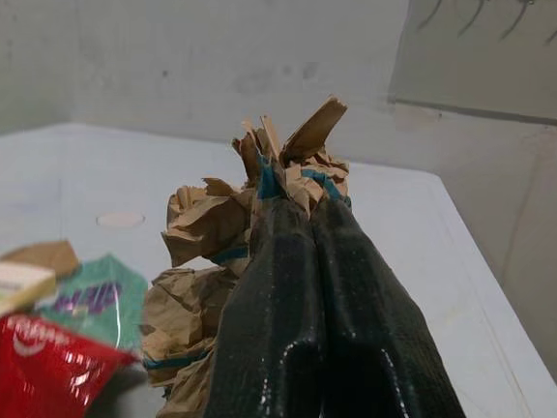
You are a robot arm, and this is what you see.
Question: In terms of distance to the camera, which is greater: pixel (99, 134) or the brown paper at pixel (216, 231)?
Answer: Pixel (99, 134)

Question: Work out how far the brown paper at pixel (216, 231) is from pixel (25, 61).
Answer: 37.0 inches

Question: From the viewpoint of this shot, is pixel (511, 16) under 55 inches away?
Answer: Yes

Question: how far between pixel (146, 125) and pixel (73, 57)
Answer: 8.4 inches

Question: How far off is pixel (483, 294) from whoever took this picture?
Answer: 13.9 inches

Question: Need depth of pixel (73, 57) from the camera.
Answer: 32.1 inches

